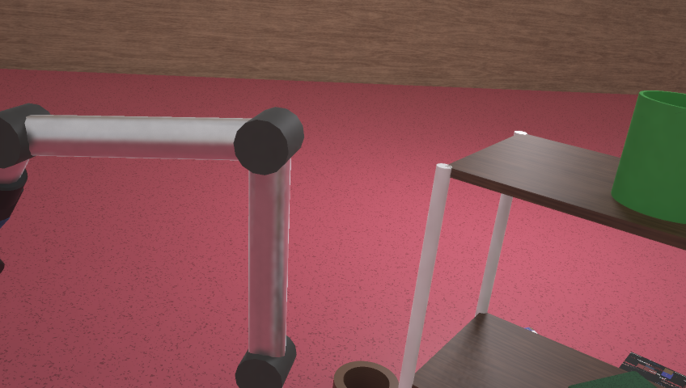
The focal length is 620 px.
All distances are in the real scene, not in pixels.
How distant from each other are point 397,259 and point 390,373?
0.531 meters

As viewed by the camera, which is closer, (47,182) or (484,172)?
(484,172)

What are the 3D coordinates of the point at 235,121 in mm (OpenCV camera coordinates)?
(-135, -91, 783)

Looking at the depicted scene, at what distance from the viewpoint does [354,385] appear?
1.052m

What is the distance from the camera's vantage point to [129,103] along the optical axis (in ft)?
8.724

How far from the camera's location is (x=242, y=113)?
2.702 meters

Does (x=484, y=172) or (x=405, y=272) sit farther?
(x=405, y=272)

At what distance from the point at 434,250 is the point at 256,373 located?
1.286 ft

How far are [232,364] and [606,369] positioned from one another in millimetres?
621

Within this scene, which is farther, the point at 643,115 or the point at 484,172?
the point at 484,172

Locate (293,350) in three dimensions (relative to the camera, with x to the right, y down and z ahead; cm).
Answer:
(-7.5, 23.5, 92.9)

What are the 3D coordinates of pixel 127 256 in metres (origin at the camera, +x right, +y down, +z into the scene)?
(-0.489, 0.142, 1.404)

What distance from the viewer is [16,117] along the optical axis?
2.614 feet

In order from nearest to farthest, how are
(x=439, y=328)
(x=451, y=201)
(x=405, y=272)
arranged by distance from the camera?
(x=439, y=328)
(x=405, y=272)
(x=451, y=201)

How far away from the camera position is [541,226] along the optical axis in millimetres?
1848

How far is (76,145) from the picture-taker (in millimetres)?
796

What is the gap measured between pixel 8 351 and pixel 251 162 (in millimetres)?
619

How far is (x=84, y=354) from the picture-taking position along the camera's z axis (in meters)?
1.067

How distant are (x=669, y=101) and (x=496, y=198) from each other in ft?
4.897

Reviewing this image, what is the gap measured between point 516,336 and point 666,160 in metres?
0.355

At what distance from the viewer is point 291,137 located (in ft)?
2.526

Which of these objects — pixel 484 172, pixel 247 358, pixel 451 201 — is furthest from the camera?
pixel 451 201

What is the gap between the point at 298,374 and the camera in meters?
1.079
